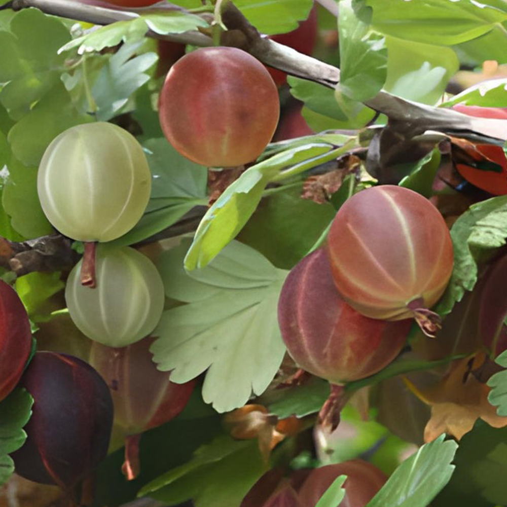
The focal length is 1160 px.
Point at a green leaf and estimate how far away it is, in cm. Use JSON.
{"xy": [222, 323], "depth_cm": 19.3}
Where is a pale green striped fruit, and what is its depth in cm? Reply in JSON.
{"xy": [94, 181], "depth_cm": 18.1}
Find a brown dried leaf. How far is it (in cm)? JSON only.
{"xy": [261, 427], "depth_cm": 20.2}
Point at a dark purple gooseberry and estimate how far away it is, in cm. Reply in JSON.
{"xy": [64, 420], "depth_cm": 18.7}
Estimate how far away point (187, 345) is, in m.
0.192
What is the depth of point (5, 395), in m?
0.187
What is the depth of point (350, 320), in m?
0.175
